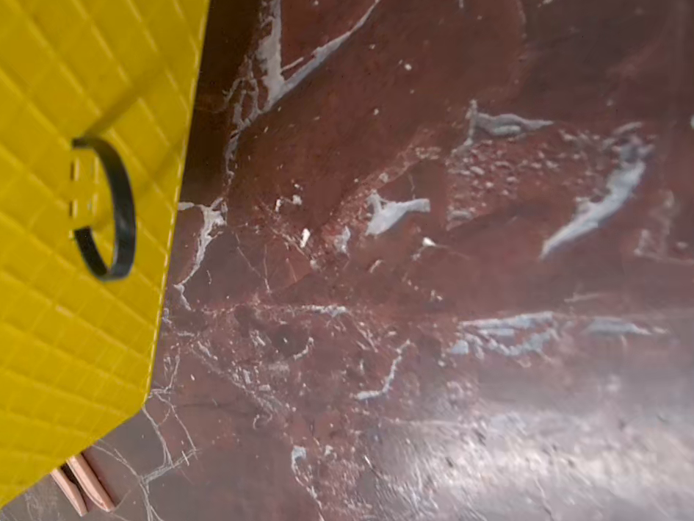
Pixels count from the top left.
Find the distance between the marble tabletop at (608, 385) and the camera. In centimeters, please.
About 17.0 centimeters
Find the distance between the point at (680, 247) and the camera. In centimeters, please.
About 15.4 centimeters
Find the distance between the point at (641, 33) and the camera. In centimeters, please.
About 14.8 centimeters
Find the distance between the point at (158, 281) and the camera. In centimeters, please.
About 15.2 centimeters
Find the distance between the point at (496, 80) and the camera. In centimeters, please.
About 16.6 centimeters
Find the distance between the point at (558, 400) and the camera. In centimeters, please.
About 17.7 centimeters
